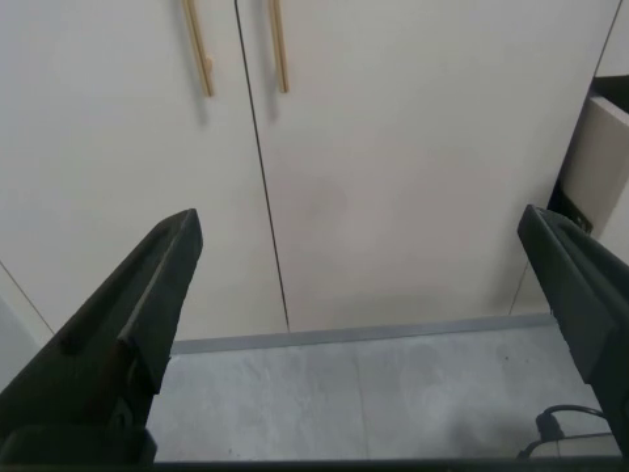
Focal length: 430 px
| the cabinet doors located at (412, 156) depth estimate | 52.9 centimetres. |
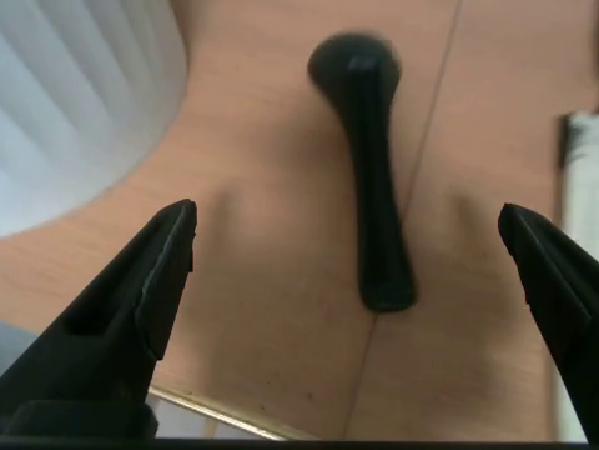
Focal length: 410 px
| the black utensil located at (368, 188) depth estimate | 18.3 centimetres. |
